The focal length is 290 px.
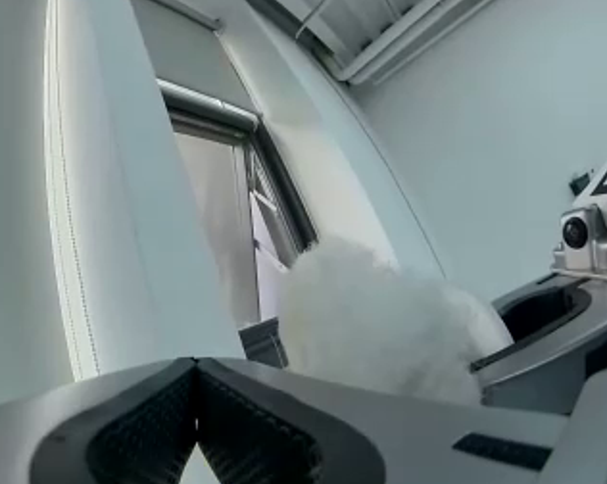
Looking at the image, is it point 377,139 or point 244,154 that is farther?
point 377,139

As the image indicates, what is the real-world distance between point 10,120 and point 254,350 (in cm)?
67.7

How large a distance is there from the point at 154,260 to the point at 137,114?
0.655ft

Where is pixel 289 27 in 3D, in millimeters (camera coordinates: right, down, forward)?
(2, -1413, 1704)

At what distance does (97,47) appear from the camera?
0.940 feet

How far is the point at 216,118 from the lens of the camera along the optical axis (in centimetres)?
93.1

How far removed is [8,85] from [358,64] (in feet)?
7.47

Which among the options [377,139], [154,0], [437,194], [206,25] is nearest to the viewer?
[154,0]

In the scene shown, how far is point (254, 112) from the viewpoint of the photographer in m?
1.09

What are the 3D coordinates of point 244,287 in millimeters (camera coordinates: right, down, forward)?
(-214, 174, 1093)

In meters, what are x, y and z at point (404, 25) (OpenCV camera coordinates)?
(0.840, -1.499, 1.890)

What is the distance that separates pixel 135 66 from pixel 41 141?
20.3 cm

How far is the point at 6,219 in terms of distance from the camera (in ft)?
0.80

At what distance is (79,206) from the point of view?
27.8 cm

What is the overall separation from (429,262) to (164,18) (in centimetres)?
160.9

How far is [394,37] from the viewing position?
1.95m

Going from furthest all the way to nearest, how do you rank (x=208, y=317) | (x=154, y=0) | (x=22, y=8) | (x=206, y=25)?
(x=206, y=25)
(x=154, y=0)
(x=22, y=8)
(x=208, y=317)

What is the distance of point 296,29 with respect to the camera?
68.14 inches

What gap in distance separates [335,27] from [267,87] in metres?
1.39

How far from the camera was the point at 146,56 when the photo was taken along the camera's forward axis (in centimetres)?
35.3

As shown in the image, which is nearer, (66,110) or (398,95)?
(66,110)

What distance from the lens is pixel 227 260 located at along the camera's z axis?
42.04 inches
